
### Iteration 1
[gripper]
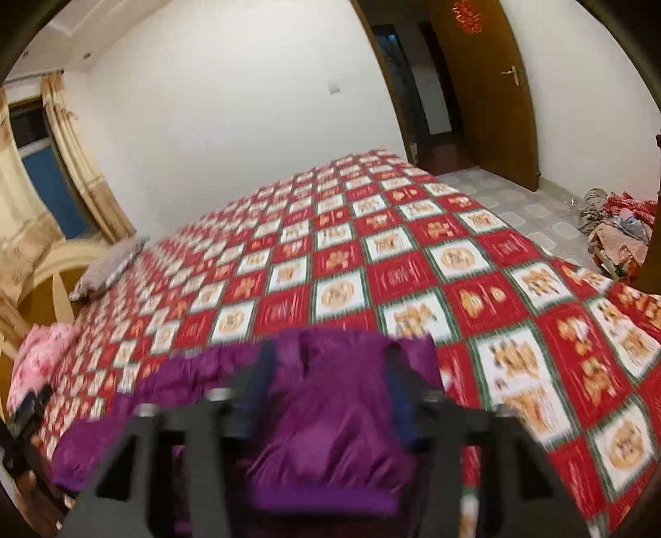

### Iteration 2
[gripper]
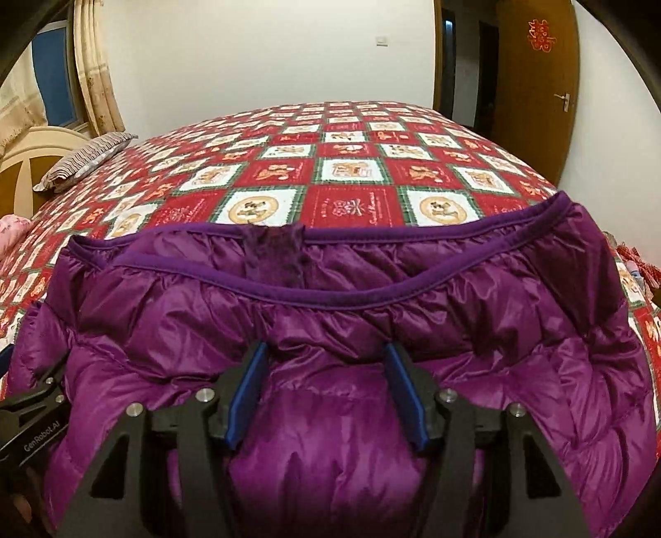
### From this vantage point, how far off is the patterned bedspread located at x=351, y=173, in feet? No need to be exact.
1 foot

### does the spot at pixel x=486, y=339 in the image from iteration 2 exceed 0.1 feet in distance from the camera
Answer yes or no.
Yes

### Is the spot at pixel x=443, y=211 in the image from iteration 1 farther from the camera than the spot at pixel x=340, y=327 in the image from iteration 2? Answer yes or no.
Yes

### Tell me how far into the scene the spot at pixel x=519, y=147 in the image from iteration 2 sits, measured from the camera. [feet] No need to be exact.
5 feet

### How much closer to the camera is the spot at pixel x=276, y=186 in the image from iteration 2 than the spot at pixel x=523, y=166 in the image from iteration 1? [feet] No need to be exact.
4 feet

